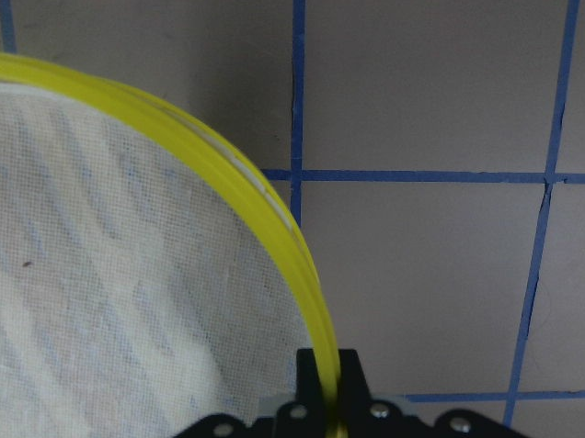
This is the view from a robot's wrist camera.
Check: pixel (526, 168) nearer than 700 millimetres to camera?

Yes

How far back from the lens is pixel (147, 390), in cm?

Pixel (147, 390) sits about 16.7 centimetres away.

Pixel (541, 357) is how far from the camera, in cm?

I'd say 44.3 centimetres.

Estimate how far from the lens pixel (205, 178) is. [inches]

Estimated at 4.7 inches.

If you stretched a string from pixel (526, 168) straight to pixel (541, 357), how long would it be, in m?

Best guess: 0.206 metres.

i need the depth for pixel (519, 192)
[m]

I'd say 0.394 metres.

